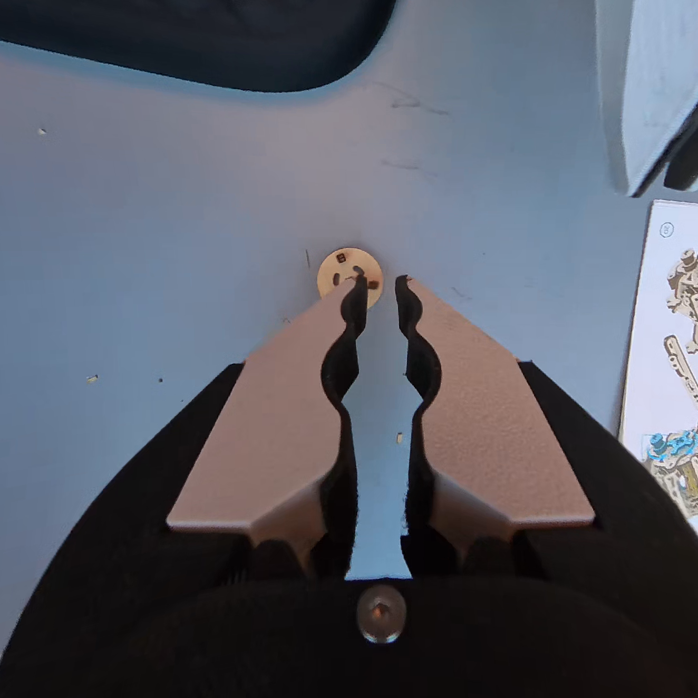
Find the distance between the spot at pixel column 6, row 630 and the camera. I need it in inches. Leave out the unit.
7.8

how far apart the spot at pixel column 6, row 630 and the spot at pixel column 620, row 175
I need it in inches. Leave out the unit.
10.7

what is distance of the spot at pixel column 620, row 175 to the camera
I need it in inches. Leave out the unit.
3.4

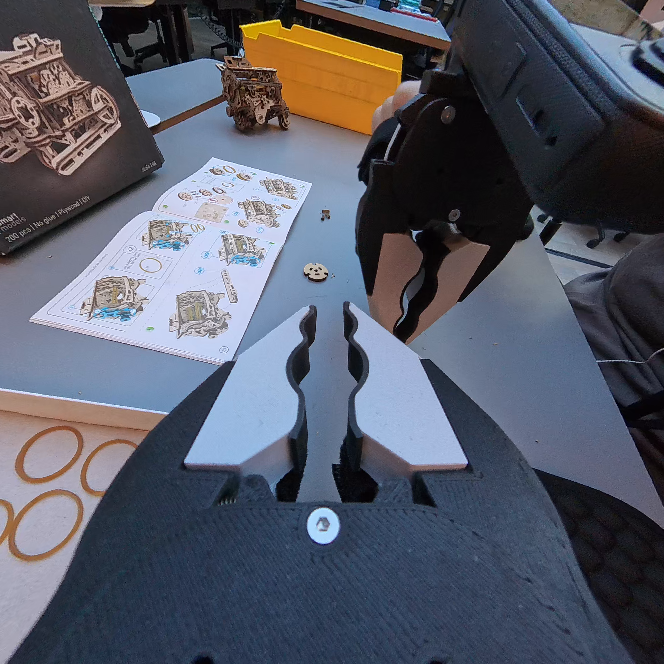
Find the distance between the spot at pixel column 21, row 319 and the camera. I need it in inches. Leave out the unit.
7.6

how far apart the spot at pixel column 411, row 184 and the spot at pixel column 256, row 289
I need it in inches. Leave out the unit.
6.4

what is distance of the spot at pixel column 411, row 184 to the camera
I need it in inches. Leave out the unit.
5.1

